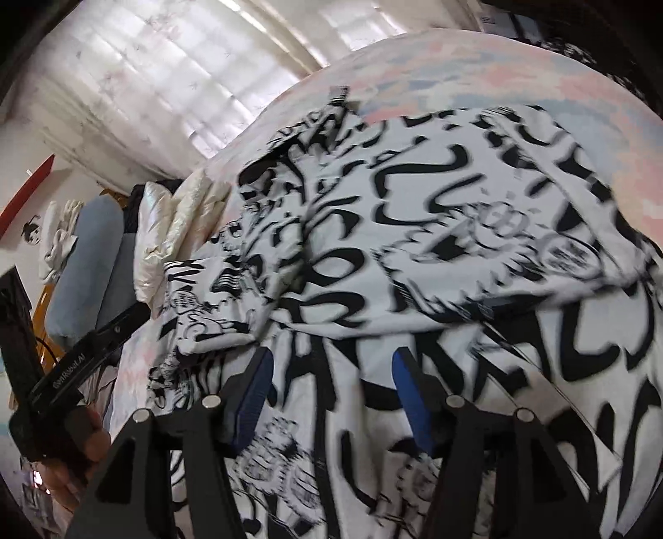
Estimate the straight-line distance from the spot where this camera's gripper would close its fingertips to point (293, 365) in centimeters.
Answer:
10.6

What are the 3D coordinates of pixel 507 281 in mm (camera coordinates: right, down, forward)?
(118, -2, 142)

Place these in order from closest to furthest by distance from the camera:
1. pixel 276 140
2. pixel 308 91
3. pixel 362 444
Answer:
pixel 362 444 → pixel 276 140 → pixel 308 91

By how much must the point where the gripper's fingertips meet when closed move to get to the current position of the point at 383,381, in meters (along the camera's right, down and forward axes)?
(0.035, 0.033, 0.041)

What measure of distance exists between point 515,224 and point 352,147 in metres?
0.27

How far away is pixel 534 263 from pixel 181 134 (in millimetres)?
1682

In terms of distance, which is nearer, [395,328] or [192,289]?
[395,328]

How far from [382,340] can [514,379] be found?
0.331ft

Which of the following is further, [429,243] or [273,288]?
[273,288]

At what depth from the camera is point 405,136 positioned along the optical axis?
29.0cm

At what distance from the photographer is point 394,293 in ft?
0.61

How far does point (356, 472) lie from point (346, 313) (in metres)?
0.12

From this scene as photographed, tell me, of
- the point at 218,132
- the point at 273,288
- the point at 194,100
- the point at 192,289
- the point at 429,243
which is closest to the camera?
the point at 429,243

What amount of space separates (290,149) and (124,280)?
3.070ft

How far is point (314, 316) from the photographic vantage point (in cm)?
21.6

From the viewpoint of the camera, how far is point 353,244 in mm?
240

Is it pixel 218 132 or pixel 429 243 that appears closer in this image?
pixel 429 243

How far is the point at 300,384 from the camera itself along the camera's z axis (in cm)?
20.6

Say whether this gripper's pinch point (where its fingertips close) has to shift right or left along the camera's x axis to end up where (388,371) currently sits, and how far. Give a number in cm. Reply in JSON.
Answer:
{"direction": "right", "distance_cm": 3.9}

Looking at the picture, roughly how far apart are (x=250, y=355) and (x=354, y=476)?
0.563ft

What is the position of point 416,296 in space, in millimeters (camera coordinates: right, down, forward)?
(60, 9, 174)

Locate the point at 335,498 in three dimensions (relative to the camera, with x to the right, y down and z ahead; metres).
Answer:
(0.002, 0.151, 0.133)

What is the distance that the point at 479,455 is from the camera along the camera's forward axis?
0.05 metres

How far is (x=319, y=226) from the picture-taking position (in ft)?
0.93

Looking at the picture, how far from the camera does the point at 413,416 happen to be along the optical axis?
78 mm

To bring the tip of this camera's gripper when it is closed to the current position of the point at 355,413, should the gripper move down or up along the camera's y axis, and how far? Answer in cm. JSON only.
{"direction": "down", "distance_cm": 5.6}

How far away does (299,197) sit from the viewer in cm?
36.7
